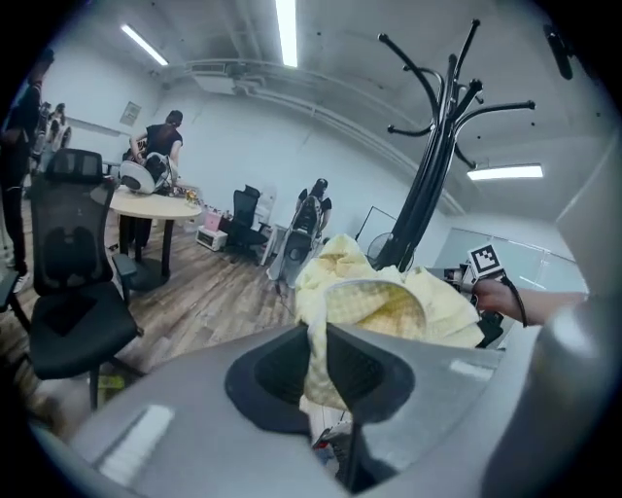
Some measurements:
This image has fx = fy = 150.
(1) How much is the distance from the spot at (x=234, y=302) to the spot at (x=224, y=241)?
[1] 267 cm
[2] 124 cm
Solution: [2] 124 cm
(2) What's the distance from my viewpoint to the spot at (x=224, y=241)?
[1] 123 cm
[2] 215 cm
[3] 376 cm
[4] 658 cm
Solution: [2] 215 cm
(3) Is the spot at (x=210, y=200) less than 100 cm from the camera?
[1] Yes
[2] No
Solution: [2] No
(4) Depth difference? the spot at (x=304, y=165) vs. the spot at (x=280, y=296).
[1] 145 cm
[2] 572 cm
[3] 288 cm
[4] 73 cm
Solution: [4] 73 cm
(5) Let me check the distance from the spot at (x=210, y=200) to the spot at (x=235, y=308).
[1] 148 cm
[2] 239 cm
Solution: [2] 239 cm
